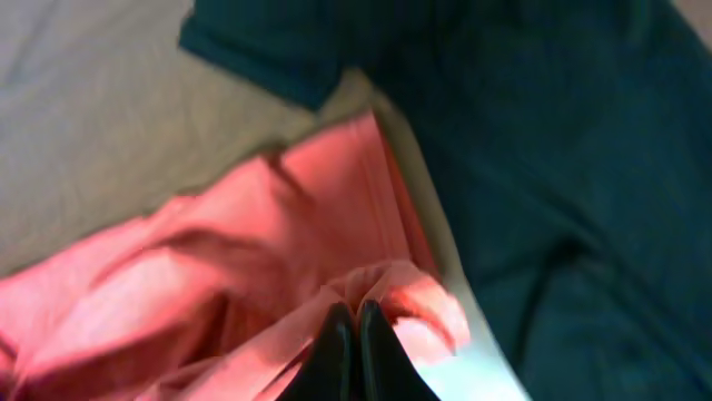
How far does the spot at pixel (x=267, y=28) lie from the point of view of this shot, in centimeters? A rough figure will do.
28
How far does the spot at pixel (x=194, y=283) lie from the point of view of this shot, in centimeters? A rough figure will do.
29
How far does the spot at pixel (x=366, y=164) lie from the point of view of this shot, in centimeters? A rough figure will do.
27
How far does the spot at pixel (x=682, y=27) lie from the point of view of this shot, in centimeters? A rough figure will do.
22
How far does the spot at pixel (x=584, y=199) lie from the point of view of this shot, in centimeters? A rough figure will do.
23
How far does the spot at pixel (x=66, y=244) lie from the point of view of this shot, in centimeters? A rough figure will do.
34
